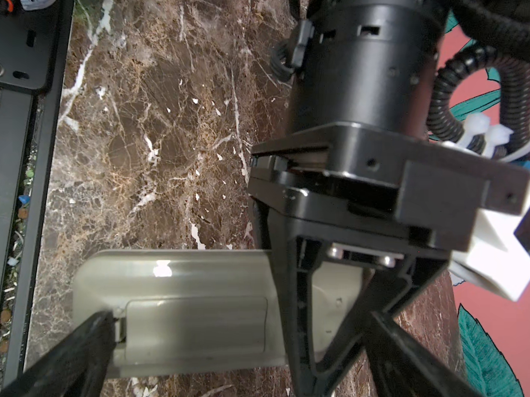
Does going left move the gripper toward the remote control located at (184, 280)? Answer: yes
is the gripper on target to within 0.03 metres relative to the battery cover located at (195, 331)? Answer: yes
